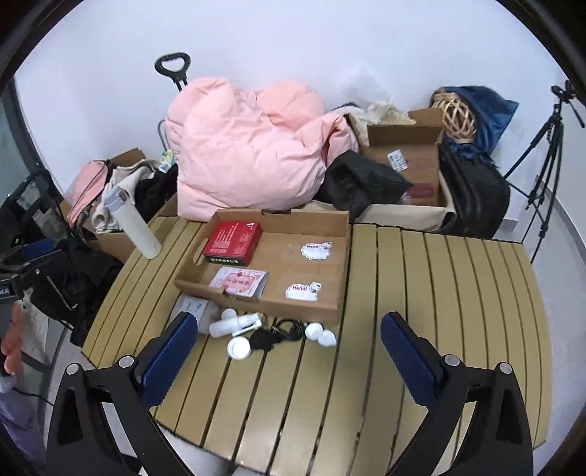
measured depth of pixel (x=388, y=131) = 455 mm
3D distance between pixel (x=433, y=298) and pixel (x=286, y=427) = 338 mm
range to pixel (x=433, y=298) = 352 mm
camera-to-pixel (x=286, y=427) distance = 260 mm
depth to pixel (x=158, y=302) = 451 mm
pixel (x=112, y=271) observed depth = 707 mm
